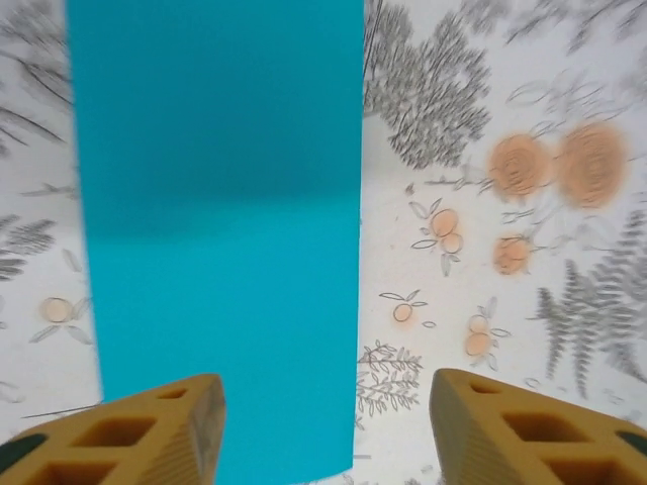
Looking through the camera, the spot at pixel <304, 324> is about 6.3 in away.
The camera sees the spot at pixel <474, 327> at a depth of 7.2 in.
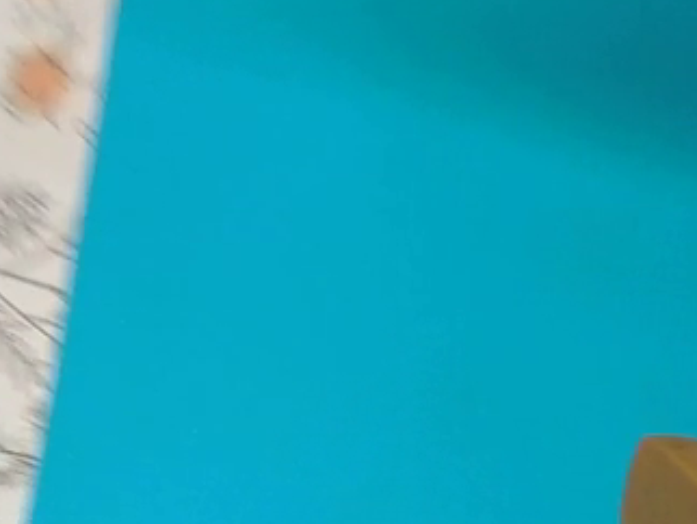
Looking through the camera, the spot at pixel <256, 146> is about 7.7 in away.
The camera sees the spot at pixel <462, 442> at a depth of 7.3 in.
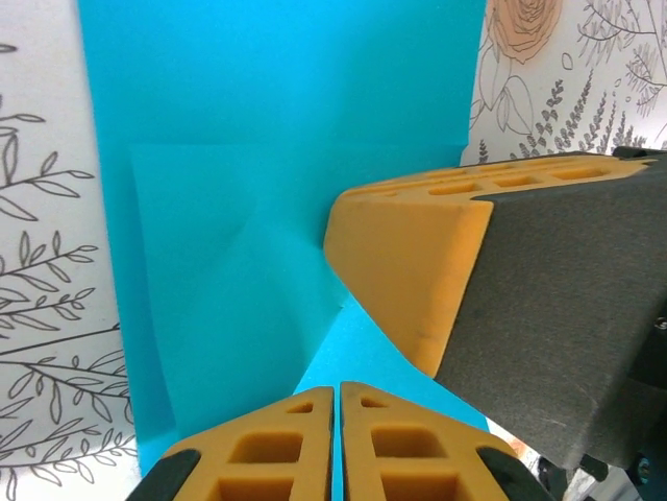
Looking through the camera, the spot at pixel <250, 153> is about 3.3 in away.
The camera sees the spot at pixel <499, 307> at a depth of 2.8 in.
